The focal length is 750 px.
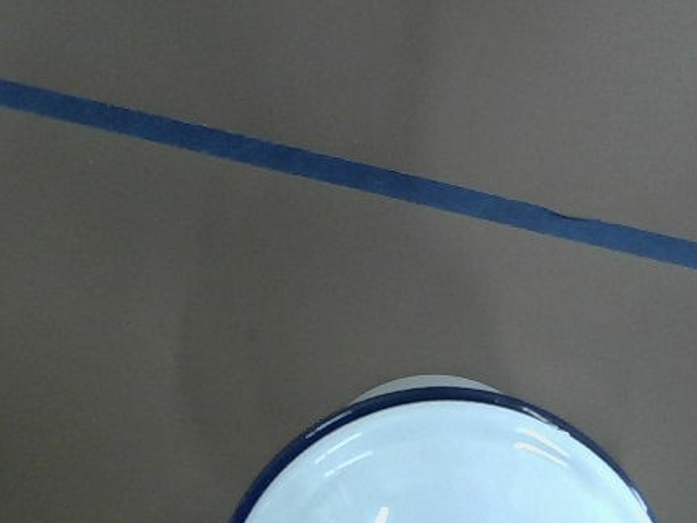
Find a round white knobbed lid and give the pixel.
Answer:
(449, 517)

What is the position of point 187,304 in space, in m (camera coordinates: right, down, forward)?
(-0.059, 0.016, 0.285)

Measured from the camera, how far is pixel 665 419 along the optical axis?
10.52 inches

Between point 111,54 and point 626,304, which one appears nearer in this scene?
point 626,304

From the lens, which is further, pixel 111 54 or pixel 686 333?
pixel 111 54

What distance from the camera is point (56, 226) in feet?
0.951

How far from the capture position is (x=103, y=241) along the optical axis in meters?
0.288

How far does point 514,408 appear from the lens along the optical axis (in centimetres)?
17.0

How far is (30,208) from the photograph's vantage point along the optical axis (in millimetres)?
291

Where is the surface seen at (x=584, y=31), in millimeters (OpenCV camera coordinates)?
(87, -85, 276)

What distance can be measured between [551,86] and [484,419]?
15.5cm

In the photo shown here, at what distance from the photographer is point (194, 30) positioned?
28.8cm

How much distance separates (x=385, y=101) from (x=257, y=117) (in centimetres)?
4.8

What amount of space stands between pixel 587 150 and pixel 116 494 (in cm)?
21.6

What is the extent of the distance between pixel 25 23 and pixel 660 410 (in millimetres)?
275

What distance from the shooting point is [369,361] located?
0.278m

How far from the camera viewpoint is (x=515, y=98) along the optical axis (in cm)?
27.7
